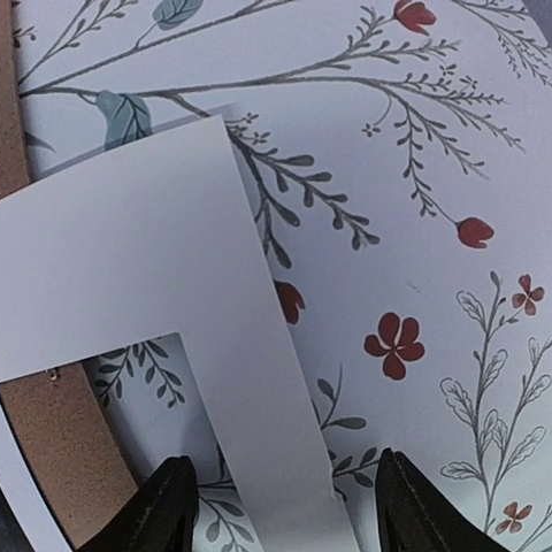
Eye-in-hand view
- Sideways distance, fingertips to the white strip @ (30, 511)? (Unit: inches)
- Left: 3.1 in
